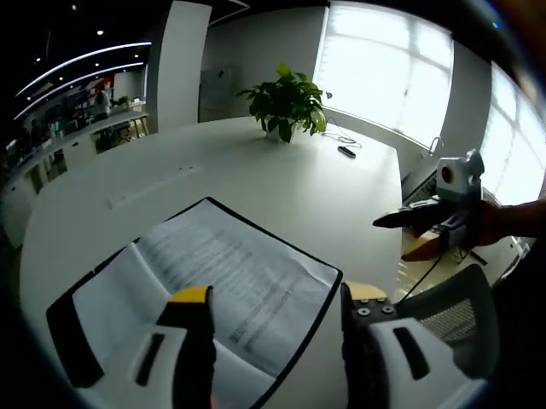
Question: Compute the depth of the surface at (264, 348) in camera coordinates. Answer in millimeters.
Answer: roughly 155 millimetres

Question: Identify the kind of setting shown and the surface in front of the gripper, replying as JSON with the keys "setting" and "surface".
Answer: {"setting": "office", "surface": "white table"}

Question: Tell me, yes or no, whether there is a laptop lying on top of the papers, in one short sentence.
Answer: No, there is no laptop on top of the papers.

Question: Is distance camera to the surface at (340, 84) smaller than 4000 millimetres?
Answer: yes

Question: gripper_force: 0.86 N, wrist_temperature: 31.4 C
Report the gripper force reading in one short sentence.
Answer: The gripper force reading is 0.86 N.

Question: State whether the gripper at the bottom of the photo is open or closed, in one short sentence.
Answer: The gripper is open.

